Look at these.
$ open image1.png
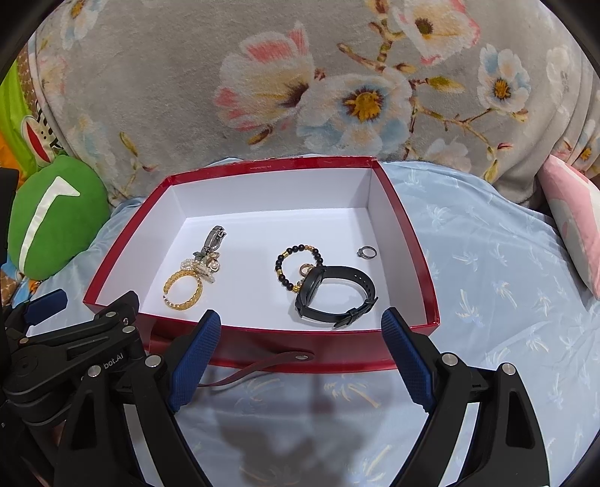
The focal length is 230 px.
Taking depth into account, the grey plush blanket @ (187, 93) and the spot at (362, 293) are 42.2 cm apart.
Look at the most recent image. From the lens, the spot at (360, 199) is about 34.7 cm away.
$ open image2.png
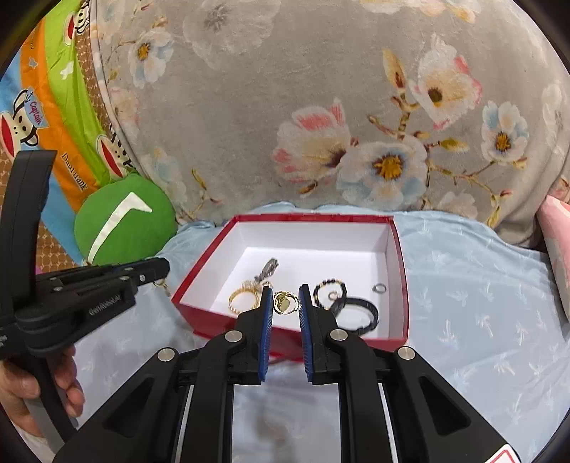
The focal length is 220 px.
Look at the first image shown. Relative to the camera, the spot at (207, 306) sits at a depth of 25.5 cm.
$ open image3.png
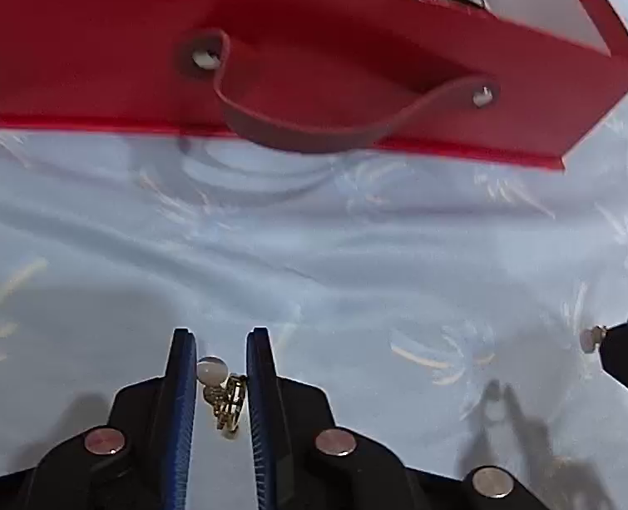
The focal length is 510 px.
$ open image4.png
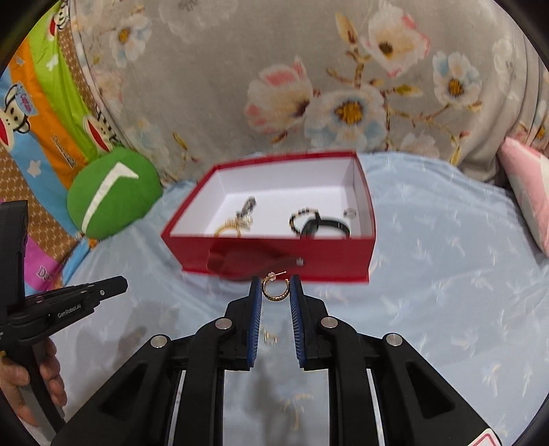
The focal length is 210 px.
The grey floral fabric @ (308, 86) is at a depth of 40.4 cm.
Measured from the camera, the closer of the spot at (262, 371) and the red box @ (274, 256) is the spot at (262, 371).
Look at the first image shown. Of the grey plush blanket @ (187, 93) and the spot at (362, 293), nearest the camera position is the spot at (362, 293).
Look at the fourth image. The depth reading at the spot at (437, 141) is 42.0 cm.
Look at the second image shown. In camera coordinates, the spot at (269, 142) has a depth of 44.8 cm.
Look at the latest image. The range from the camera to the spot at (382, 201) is 41.8 cm.
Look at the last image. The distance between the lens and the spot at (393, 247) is 32.6 cm.
